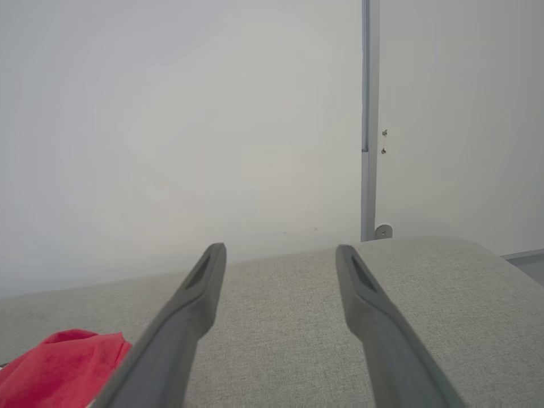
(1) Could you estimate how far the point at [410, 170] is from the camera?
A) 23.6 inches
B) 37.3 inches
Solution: A
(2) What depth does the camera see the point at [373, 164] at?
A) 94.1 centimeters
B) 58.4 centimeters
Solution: B
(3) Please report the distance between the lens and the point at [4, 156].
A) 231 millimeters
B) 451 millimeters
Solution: B
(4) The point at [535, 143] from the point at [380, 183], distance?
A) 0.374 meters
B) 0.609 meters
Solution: A
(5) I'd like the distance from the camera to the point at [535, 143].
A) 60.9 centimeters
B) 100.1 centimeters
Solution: A
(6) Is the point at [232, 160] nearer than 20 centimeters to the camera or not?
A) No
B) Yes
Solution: A
